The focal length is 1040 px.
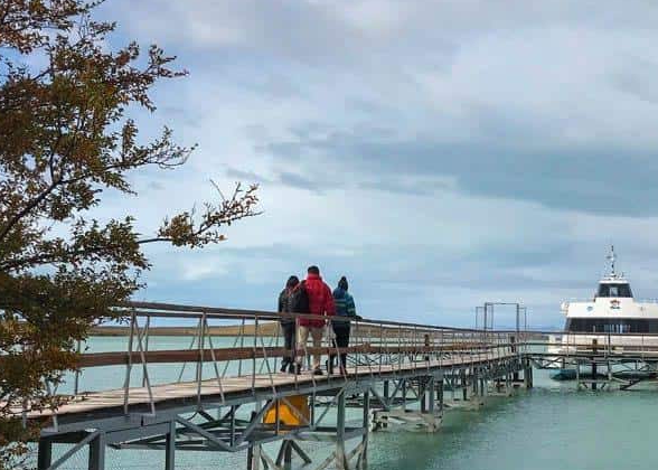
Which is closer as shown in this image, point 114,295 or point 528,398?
point 114,295

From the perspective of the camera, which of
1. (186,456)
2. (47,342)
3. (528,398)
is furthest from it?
(528,398)

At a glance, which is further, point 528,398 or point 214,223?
point 528,398

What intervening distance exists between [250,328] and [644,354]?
134 feet

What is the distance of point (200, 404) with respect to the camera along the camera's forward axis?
45.4ft

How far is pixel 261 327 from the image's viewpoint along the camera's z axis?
62.0 ft

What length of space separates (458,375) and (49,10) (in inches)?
1315

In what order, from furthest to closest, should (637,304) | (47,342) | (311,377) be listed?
(637,304) > (311,377) > (47,342)

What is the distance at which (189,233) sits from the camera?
6205 millimetres

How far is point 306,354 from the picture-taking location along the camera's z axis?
18.0m

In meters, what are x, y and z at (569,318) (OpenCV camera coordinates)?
(13.67, 4.76, 58.62)

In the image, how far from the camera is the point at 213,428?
19.4 m

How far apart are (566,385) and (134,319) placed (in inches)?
2123

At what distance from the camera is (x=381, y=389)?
44.9 m

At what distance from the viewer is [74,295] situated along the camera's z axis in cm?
582

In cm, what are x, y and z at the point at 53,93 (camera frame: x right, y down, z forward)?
(-155, -80, 601)

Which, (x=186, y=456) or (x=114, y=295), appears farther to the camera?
(x=186, y=456)

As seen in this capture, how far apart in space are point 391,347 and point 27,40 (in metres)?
20.4

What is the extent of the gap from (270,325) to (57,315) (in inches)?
574

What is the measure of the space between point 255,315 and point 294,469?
9518 millimetres

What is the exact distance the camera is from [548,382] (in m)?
69.7

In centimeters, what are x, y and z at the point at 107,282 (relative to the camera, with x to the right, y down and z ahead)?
(-124, 27, 599)

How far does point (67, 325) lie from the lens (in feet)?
19.1
